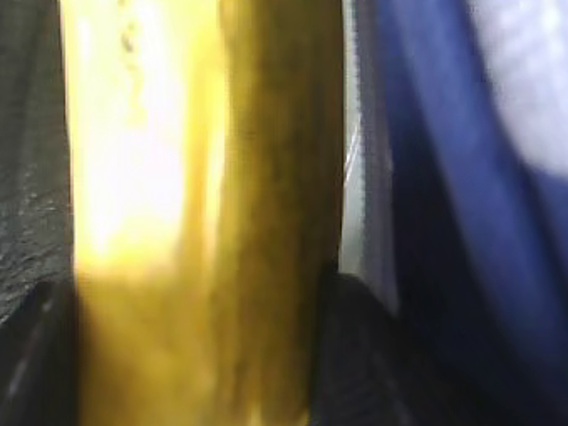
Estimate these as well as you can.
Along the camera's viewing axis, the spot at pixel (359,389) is 0.095 metres out.
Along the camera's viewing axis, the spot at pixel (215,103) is 0.092 metres out.
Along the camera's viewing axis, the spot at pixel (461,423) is 0.083 metres out.
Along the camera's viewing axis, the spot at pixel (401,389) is 0.089 metres out.
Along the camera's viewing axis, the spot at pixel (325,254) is 0.111 metres out.
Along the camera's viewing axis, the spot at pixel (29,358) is 0.091 metres out.
